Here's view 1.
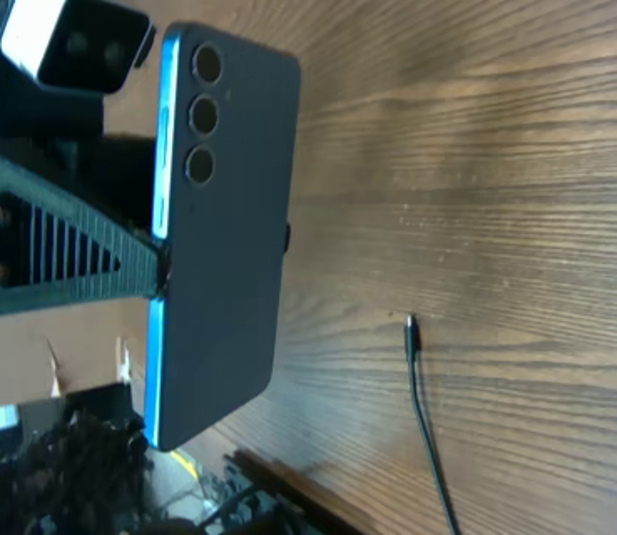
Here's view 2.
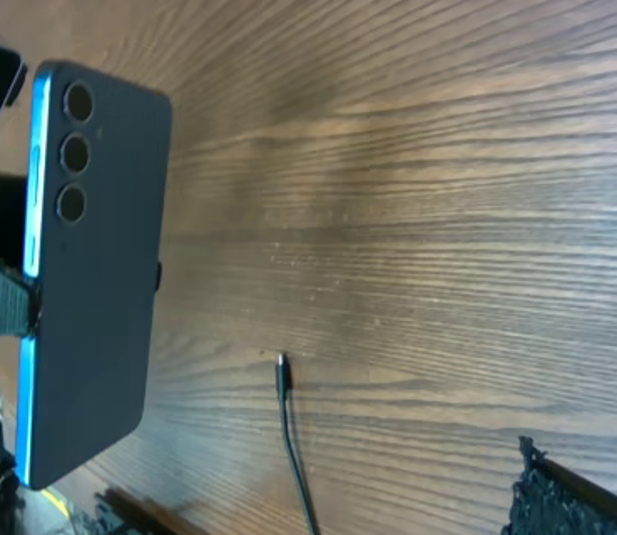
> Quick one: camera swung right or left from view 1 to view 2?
Right.
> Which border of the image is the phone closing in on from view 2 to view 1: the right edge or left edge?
Right edge.
